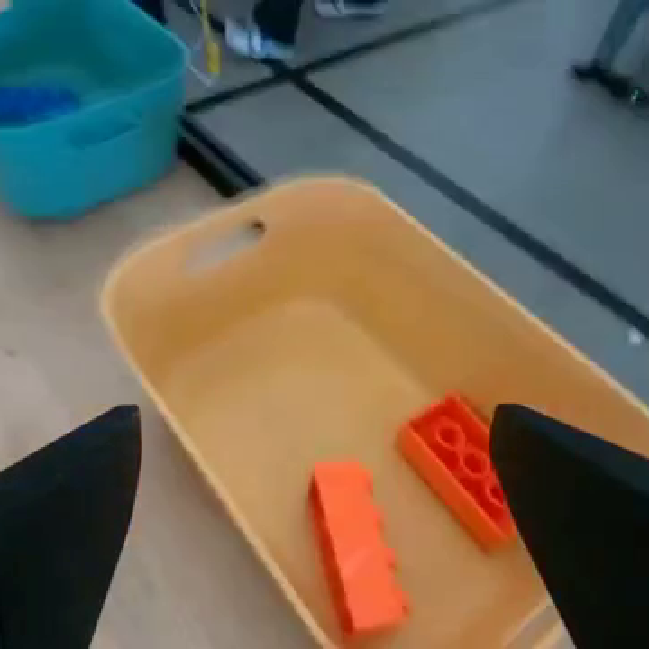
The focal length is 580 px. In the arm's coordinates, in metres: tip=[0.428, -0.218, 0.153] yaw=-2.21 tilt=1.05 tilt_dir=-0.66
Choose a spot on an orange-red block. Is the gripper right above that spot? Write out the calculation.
Orange-red block: at (368, 595)
Spot straight below the gripper: (286, 583)
Error right in the image ~ 0.031 m
Error up in the image ~ 0.003 m
Image right, in the arm's axes = (cos(yaw), sin(yaw)) = (cos(-2.21), sin(-2.21)) = (-0.597, -0.803)
Image up, in the arm's axes = (-sin(yaw), cos(yaw)) = (0.803, -0.597)
Move = error right * image right + error up * image up = 0.031 * (-0.597, -0.803) + 0.003 * (0.803, -0.597) = (-0.016, -0.027) m
New position = tip + move = (0.428, -0.218) + (-0.016, -0.027) = (0.412, -0.245) m
Length of the move = sqrt((-0.016)**2 + (-0.027)**2) = 0.031 m
Lined up (within 0.02 m)? 0.031 >= 0.02, so no
